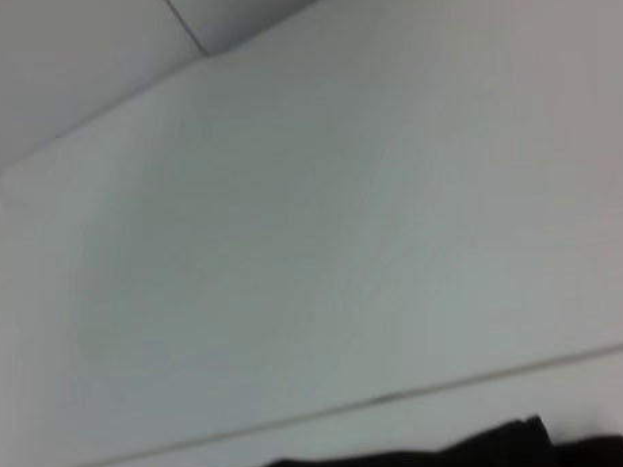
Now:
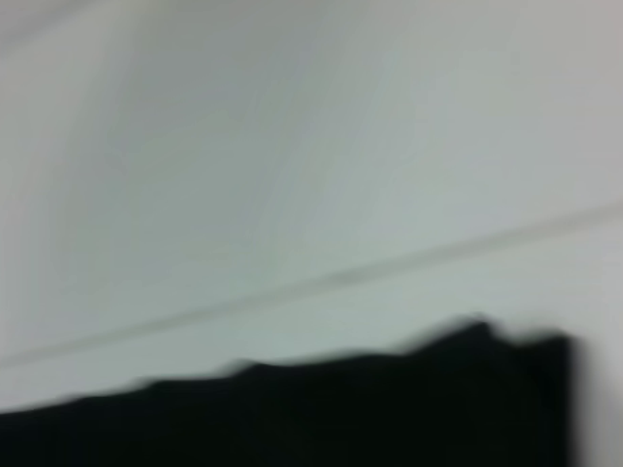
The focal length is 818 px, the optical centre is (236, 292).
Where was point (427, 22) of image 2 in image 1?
[480, 132]
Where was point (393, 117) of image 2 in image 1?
[451, 232]
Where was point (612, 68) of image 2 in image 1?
out of view
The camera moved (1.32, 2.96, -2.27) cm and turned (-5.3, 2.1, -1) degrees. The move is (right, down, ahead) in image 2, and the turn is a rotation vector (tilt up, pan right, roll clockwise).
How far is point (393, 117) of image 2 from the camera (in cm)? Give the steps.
Match in image 1: (451, 232)
Lens distortion: small
With the camera's turn undone = (451, 232) rotated by (5.3, -2.1, 1) degrees = (423, 160)
Disparity in y = 160 - 117 = 43 px
Pixels from centre = 160 - 292 = -132 px
Depth = (focal length * move down - pixels from centre * move ahead) / disparity = (818 * 2.96 - (-132) * (-2.27)) / 43 = (2421.28 - 299.64) / 43 = 2121.64 / 43 = 49.3 cm
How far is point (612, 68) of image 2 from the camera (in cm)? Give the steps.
Match in image 1: out of view, so can't triangulate
Depth by eye ≈ 41.7 cm
